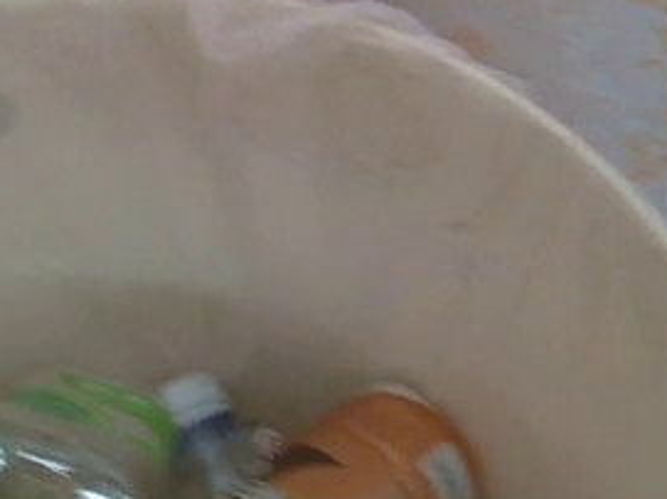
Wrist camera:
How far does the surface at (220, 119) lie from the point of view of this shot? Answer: 27.4 centimeters
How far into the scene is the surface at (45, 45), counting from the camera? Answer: 24.9 centimeters
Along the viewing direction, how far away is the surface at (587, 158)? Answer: 22.3 centimeters
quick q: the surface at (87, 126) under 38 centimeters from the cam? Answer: yep
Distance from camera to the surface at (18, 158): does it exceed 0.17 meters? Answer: yep
